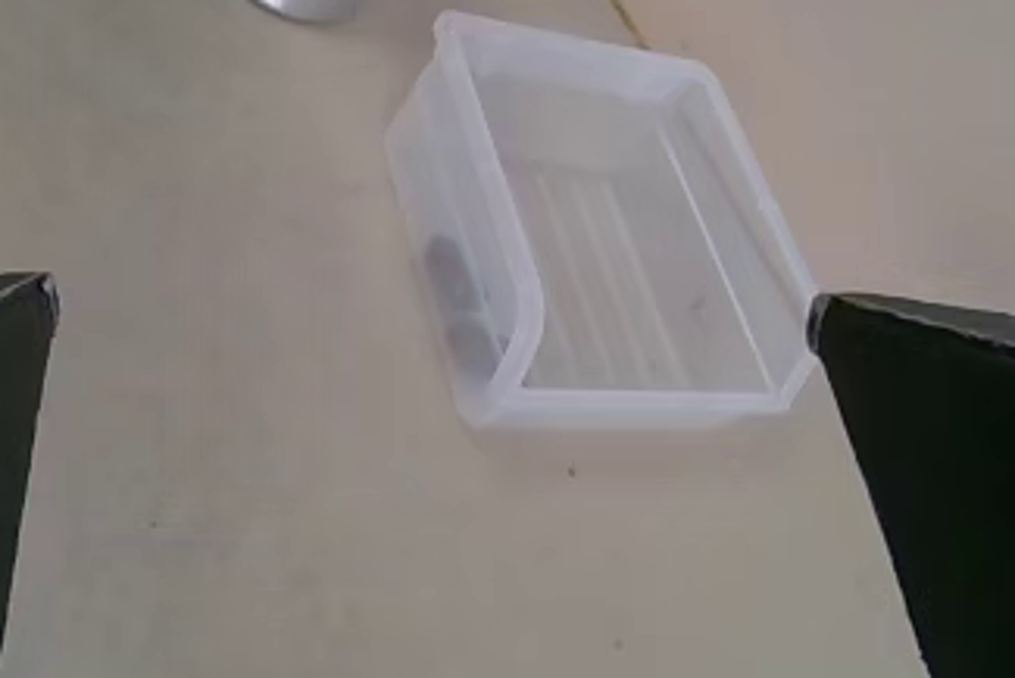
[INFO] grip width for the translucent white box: 10.2 centimetres
